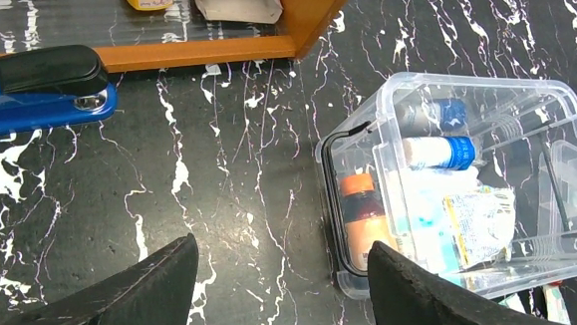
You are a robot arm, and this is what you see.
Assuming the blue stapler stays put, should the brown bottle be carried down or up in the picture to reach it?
up
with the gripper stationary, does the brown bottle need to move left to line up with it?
Yes.
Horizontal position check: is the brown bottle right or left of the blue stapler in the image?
right
